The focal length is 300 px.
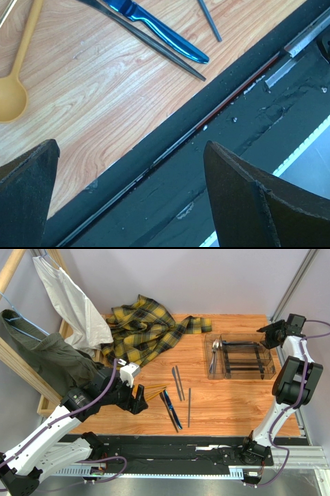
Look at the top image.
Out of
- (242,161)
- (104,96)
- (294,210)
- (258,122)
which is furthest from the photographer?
(258,122)

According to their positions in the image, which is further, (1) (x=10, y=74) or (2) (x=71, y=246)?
(2) (x=71, y=246)

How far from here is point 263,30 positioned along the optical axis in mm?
399

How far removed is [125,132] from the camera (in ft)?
1.106

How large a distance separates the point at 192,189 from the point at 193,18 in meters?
0.206

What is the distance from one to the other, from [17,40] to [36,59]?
0.025 meters

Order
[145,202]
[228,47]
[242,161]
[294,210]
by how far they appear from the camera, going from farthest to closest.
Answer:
[228,47], [145,202], [242,161], [294,210]

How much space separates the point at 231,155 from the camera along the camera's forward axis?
4.86 inches

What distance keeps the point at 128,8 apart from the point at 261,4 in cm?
18.2

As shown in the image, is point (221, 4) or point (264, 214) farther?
point (221, 4)

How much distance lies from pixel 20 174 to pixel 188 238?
0.321 meters

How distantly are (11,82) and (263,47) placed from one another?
1.037 feet

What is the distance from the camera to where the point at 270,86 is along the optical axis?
0.412 meters

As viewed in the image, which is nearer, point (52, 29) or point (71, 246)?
point (52, 29)

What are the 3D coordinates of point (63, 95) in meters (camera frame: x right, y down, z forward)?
(-0.105, -0.029, 0.303)

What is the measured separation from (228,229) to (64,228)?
10.53 inches

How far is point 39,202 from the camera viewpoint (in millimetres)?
117

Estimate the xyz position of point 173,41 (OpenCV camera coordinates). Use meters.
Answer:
(0.008, -0.093, 0.342)

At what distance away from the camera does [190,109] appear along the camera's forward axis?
37.8cm

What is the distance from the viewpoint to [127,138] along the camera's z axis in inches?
13.34

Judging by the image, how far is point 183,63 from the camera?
0.350 meters

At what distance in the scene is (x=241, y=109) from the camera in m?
0.398

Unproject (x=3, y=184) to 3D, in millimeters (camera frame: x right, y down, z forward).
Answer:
(-48, 18, 85)
